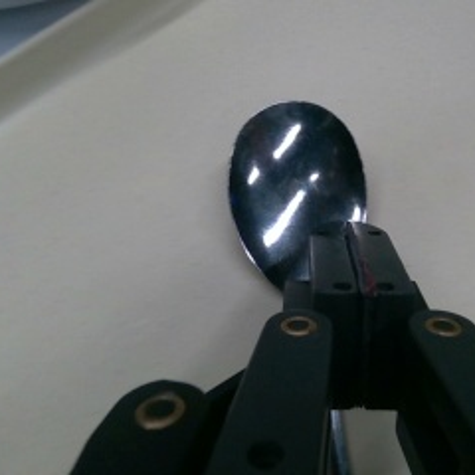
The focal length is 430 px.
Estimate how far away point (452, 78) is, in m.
0.14
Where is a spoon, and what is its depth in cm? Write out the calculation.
Pixel: (297, 190)
Endpoints: (231, 212), (361, 168)
Size in pixels = √((361 - 231)² + (212 - 168)²) = 137 px
True size ≈ 3.2 cm
Distance = focal length · true size / size in pixels = 430 · 3.2 / 137 = 10.0 cm
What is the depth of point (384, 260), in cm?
8.6
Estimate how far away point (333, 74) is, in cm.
14.4
